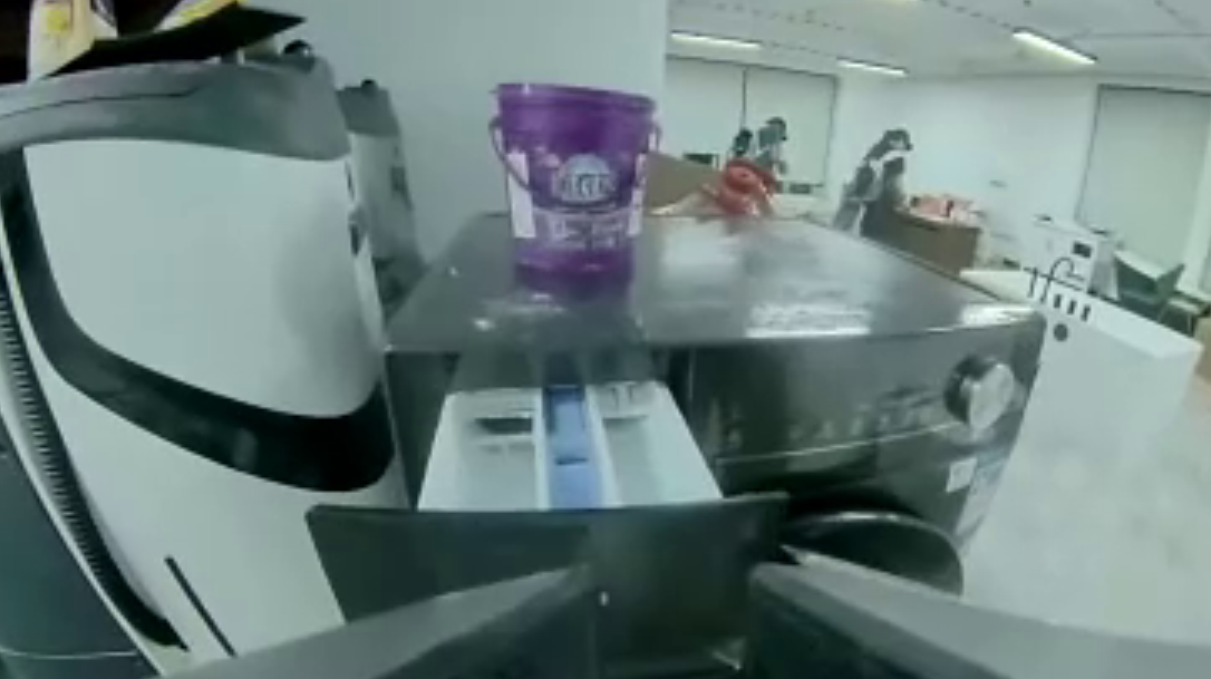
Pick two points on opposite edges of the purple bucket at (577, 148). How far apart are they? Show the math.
Actual size ≈ 13.8 cm
Edges: (506, 183), (643, 183)
Size in the image = 643 - 506 = 137 px
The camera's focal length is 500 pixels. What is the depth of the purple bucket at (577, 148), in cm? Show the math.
Distance from the camera = focal length · actual size / size in the image = 500 · 13.8 / 137 = 50.4 cm
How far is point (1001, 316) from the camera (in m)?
0.453
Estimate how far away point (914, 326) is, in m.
0.407
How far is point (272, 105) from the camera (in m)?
0.418
